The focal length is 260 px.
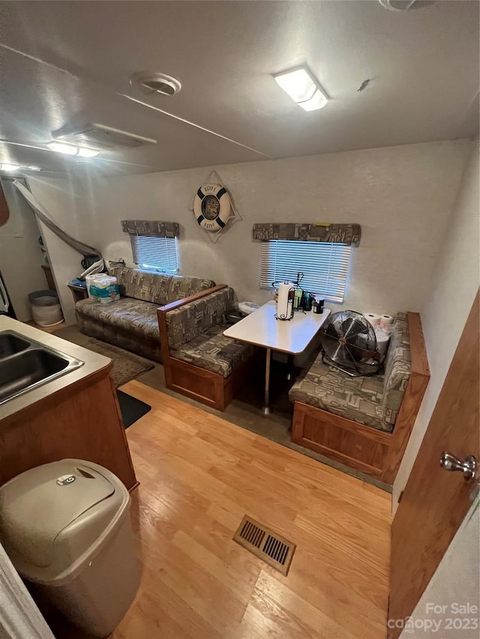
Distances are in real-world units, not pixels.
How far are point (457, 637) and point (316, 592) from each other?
85 centimetres

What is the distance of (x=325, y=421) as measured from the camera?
1.79 metres

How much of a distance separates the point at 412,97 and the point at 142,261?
3.50m

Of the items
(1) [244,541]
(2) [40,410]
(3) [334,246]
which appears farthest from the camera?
(3) [334,246]

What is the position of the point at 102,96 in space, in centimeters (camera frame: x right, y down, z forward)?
(-64, -104, 120)

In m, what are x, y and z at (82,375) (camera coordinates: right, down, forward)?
(-0.75, 0.27, 1.21)

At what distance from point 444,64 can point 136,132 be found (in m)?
1.66

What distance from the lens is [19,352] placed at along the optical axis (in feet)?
4.65

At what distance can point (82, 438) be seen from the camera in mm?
1298

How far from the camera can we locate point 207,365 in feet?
7.24

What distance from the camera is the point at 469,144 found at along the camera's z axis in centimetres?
169

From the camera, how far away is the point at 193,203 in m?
2.96

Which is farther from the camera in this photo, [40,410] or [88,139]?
[88,139]

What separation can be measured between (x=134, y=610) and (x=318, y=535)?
0.95 m

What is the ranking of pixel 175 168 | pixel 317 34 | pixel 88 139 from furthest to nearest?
pixel 175 168 > pixel 88 139 > pixel 317 34

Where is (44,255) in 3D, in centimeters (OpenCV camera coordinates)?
(-322, -105, 421)

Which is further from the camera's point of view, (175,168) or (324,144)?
(175,168)

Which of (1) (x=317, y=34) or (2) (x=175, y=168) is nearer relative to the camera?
(1) (x=317, y=34)

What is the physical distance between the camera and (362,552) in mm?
1352

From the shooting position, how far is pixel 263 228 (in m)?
2.55

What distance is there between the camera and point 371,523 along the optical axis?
4.86 feet

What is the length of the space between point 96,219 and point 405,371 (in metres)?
4.55

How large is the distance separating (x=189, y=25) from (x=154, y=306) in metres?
2.97
